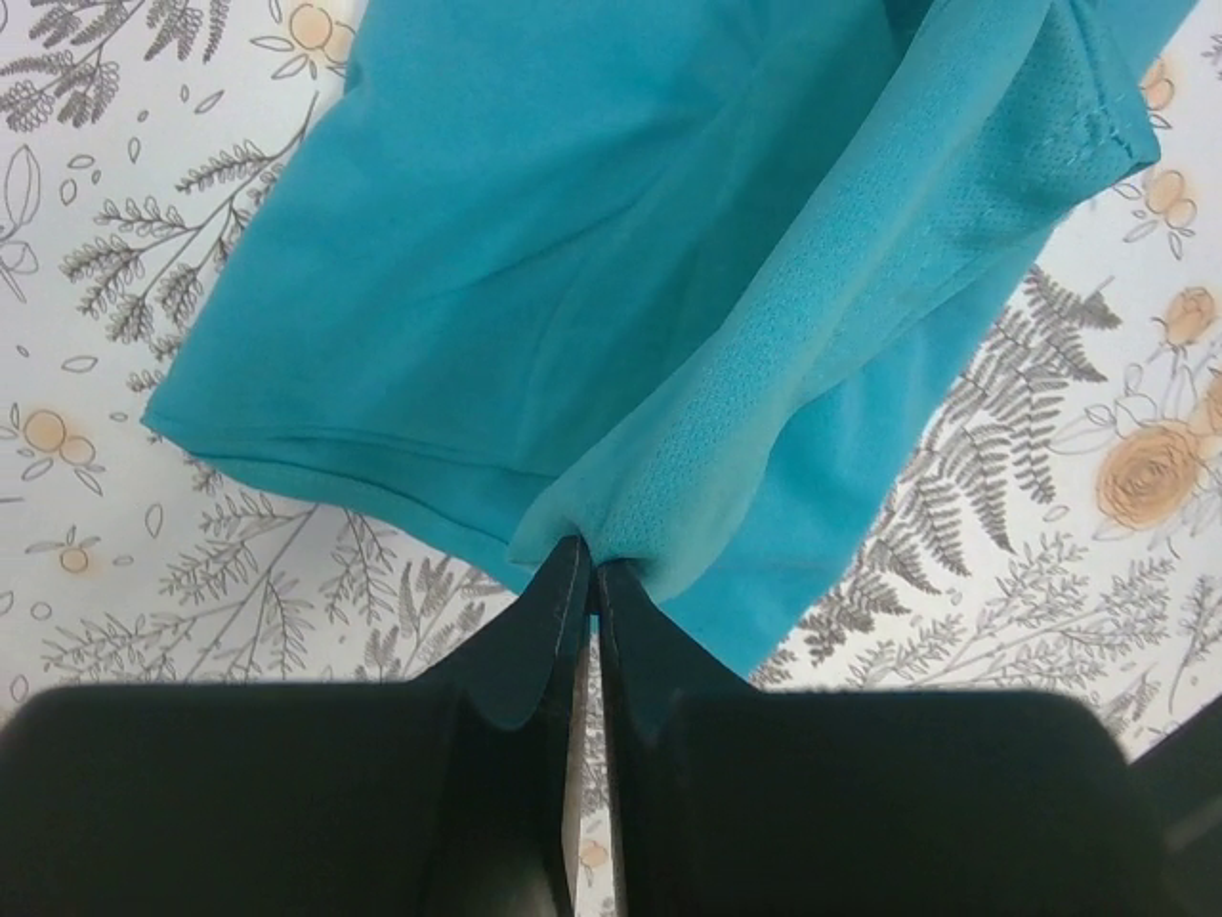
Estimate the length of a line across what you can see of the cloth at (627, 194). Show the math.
Physical span ≈ 19.3 cm
Opposite edges: (357, 44), (952, 375)
Span in pixels = √((952 - 357)² + (375 - 44)²) = 681 px
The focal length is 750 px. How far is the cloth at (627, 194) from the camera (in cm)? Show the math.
Distance from the camera = focal length · physical span / span in pixels = 750 · 19.3 / 681 = 21.3 cm
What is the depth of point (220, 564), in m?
0.24
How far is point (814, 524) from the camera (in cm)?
23.7
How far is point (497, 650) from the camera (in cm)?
8.9
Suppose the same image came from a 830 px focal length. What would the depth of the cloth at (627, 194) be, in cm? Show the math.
Distance from the camera = focal length · physical span / span in pixels = 830 · 19.3 / 681 = 23.5 cm
